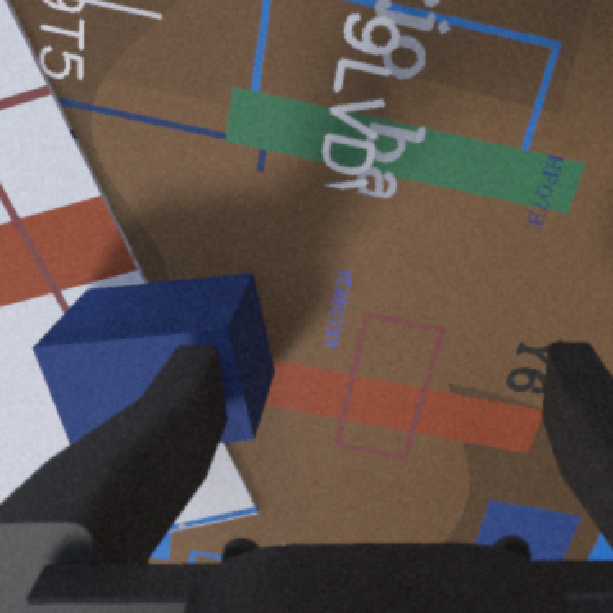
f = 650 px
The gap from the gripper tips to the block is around 5.2 cm.
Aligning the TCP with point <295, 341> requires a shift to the left.
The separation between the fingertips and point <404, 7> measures 7.9 cm.
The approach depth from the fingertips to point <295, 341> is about 3.1 cm.
